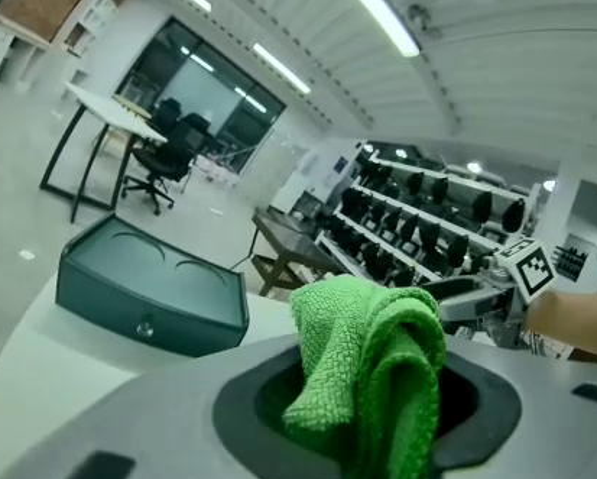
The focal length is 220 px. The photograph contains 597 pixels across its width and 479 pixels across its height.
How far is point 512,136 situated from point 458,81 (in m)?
0.873

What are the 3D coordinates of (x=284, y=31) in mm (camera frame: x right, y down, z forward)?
(-428, -3148, 2602)

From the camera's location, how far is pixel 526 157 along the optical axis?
1363mm

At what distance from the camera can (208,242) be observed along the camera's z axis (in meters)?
2.373

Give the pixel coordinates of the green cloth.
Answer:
(364, 355)

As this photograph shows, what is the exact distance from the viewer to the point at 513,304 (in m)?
0.192

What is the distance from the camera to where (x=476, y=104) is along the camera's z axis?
159.8 cm

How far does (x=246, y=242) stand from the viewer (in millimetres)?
2995

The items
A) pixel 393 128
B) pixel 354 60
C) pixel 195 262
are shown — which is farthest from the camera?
pixel 393 128

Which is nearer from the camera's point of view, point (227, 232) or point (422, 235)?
point (422, 235)

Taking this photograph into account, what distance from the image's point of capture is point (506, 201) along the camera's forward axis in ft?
3.682

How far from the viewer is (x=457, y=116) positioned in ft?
6.525

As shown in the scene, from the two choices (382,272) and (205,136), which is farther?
(205,136)

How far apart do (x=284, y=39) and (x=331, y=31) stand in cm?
99.6

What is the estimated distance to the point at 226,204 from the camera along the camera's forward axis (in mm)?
3977

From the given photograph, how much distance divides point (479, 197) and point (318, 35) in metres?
2.940

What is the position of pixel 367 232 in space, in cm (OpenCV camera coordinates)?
(70.2, -6.9, 215.6)

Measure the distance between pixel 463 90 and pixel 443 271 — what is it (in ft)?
6.421
